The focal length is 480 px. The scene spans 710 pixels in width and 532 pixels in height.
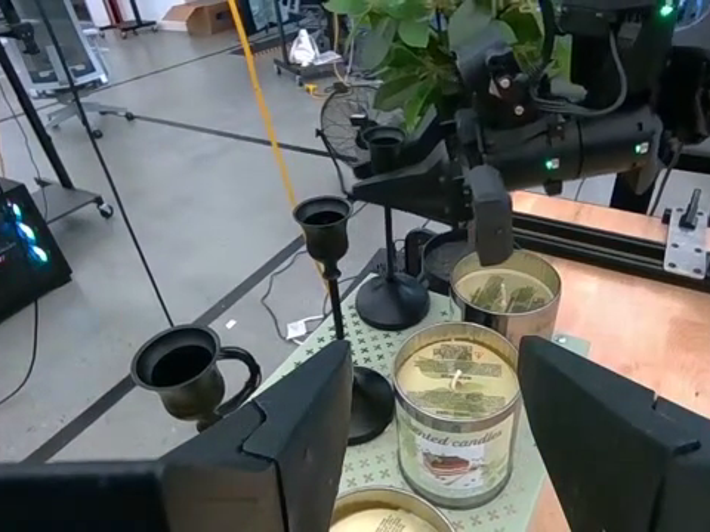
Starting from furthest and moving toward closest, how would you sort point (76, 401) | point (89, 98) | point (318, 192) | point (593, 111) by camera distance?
point (89, 98) → point (318, 192) → point (76, 401) → point (593, 111)

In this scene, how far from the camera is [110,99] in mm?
4606

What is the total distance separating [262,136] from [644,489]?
3.696 metres

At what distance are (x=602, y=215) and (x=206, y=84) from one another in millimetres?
4695

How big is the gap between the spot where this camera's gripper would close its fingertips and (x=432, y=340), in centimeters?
18.7

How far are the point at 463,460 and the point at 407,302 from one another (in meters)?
0.199

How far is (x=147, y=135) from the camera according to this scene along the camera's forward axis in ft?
12.350

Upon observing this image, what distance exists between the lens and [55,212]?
2.554m

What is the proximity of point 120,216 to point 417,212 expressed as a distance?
9.157 ft

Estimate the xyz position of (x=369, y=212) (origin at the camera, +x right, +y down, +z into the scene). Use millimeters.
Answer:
(81, -289, 2579)

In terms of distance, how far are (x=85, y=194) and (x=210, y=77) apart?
268.5cm

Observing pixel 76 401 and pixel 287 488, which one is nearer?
pixel 287 488

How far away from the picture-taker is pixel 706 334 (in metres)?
0.552

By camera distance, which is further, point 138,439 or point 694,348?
point 138,439

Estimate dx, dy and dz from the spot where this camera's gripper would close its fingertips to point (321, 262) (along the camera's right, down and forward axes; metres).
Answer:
(-0.036, -0.022, 0.162)

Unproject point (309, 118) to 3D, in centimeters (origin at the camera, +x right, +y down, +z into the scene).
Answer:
(-34.3, -114.4, 376.5)

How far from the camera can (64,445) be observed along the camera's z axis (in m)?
1.573

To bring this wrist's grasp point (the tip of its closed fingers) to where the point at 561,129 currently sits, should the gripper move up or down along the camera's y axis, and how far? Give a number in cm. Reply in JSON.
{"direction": "up", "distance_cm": 10.7}

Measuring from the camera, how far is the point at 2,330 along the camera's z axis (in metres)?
2.074

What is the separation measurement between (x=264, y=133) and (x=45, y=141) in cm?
140.1

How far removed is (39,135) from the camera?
2.621 metres

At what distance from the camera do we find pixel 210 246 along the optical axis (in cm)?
244.2

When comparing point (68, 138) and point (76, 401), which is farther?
point (68, 138)

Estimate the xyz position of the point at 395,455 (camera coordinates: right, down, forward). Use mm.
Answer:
(28, 129, 321)

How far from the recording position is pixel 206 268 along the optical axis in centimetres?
229.1

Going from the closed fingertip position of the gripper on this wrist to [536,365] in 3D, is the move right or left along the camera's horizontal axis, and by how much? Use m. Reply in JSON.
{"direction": "right", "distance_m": 0.019}

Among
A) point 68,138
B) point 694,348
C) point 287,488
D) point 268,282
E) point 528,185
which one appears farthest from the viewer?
point 68,138
